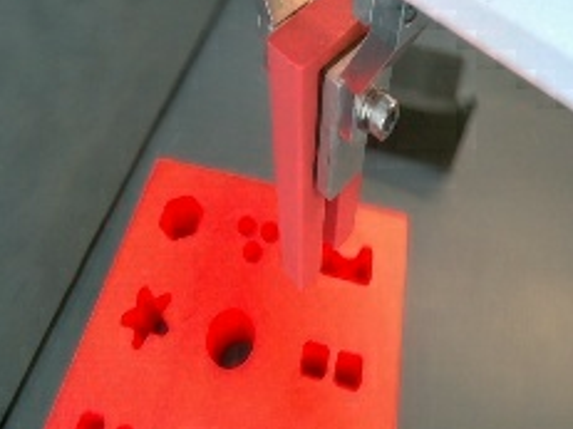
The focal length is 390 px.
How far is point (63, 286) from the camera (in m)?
0.350
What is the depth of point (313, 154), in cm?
13.9
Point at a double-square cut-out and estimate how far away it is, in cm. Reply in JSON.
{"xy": [331, 365], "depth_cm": 27.7}
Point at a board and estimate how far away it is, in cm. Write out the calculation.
Pixel: (130, 410)
Edge pixels: (77, 350), (397, 368)
Apparent size = √((397 - 77)² + (368 - 350)²) = 321 px
Actual size ≈ 23.2 cm
Depth = focal length × actual size / apparent size = 390 × 23.2 / 321 = 28.2 cm
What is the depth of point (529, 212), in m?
0.395
